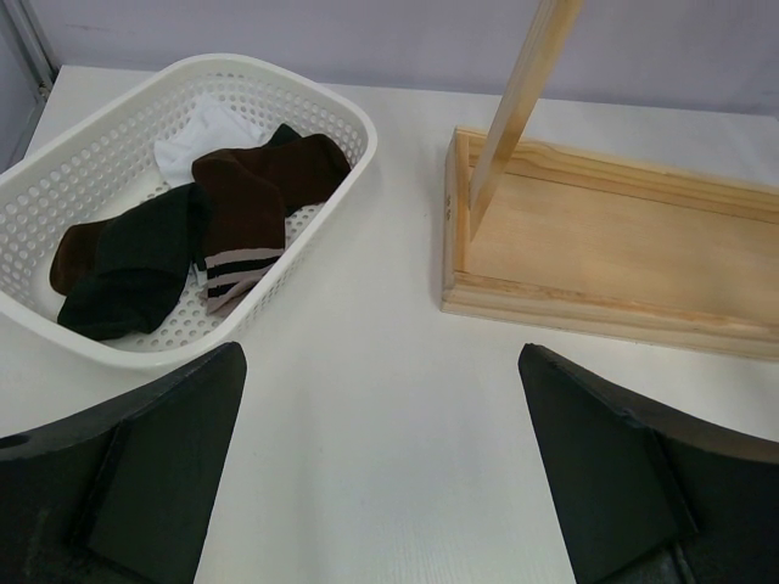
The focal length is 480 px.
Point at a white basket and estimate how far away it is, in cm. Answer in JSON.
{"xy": [95, 170], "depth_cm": 45.2}
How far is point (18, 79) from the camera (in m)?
0.566
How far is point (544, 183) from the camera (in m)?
0.607
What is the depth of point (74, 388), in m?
0.383
